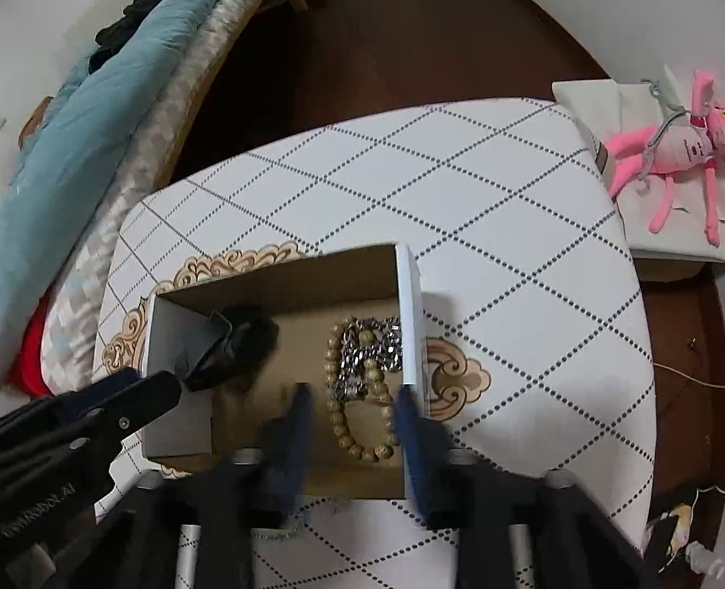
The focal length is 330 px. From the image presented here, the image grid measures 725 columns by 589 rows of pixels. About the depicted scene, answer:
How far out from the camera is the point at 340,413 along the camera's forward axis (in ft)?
0.67

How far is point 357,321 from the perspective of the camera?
217 mm

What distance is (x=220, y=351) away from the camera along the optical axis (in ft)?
0.70

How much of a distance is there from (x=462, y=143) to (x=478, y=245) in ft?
0.32

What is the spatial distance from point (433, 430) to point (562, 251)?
17.1cm

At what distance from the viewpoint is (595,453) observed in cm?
14.9

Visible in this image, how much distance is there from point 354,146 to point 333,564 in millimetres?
339

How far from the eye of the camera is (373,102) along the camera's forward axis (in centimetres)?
89.3

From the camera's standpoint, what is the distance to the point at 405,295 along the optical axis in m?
0.15

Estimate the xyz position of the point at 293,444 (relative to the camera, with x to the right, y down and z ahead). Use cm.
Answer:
(-2.0, 4.3, 8.6)

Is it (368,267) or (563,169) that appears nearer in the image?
(368,267)

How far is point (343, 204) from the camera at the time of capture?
260 millimetres

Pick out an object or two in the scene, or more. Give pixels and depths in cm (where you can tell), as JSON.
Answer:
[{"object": "small open cardboard box", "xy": [185, 417], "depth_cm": 20.6}, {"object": "shiny metal chain", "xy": [361, 353]}, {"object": "pink plush toy", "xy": [677, 144]}, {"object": "teal quilt", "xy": [89, 133]}, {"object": "white table", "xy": [516, 224], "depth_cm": 21.2}]

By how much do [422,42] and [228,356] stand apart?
1.26 meters

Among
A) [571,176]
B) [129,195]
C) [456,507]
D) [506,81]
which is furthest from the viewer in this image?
[506,81]

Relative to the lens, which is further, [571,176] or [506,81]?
[506,81]

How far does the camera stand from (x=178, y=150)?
54.8 centimetres

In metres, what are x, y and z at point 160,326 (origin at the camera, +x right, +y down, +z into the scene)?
(-0.142, 0.021, 0.200)
